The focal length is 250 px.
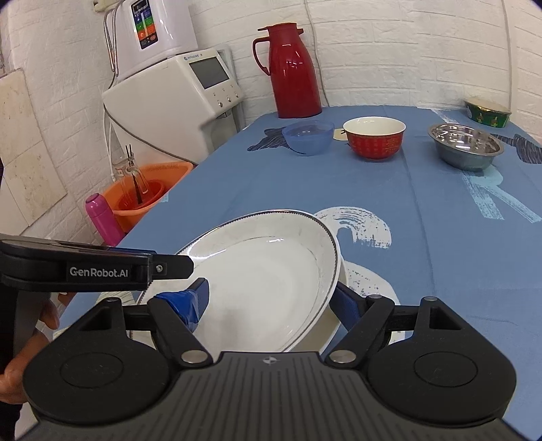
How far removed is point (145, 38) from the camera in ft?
1.83

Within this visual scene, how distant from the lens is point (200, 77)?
2.088ft

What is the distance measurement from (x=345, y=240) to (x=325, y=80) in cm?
66.1

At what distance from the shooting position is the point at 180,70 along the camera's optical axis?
1.928 ft

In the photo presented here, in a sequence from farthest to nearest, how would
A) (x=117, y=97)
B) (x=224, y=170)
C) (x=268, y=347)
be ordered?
(x=117, y=97), (x=224, y=170), (x=268, y=347)

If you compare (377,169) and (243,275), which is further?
(377,169)

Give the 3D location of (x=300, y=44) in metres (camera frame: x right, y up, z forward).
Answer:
(0.086, 0.517, 0.608)

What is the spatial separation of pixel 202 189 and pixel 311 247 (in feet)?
1.05

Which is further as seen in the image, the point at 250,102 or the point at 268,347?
the point at 250,102

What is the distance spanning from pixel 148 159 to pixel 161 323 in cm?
91.1

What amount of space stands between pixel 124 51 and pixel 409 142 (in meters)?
0.88

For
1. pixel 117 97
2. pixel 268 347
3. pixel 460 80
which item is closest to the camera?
pixel 268 347

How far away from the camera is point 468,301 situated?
167mm

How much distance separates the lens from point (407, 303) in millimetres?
188

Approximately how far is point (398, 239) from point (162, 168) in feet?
2.63

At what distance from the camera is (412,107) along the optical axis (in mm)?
649

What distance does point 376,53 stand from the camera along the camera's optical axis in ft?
1.98

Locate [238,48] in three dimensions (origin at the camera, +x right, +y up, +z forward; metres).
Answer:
(-0.114, 0.595, 0.721)

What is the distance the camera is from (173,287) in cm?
19.8

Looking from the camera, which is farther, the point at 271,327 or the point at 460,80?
the point at 460,80

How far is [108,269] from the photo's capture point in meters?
0.11

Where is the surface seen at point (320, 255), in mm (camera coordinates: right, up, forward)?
(30, -21, 152)

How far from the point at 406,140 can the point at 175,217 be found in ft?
1.51
